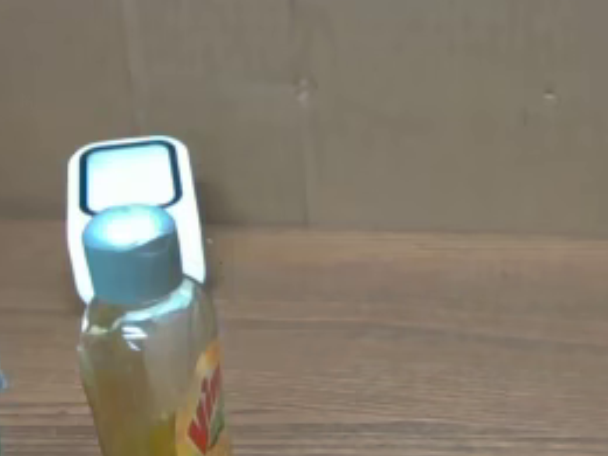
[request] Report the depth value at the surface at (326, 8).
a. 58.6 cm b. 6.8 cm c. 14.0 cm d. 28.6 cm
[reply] a. 58.6 cm
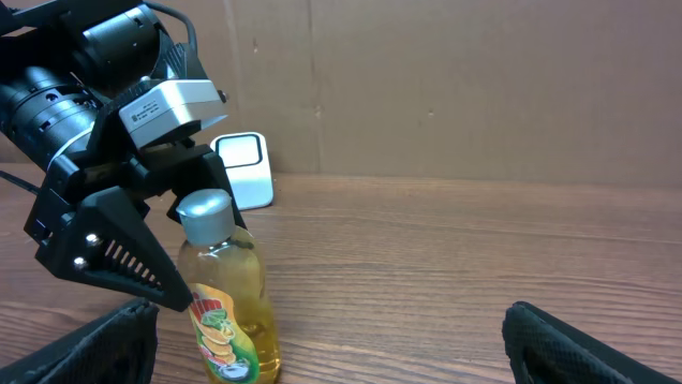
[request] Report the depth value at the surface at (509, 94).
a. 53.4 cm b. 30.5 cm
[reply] a. 53.4 cm
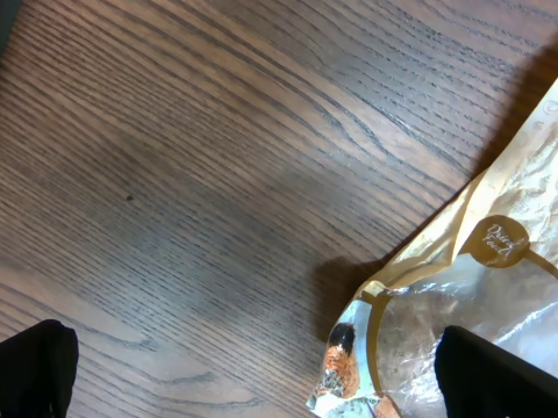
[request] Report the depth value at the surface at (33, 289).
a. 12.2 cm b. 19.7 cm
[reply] b. 19.7 cm
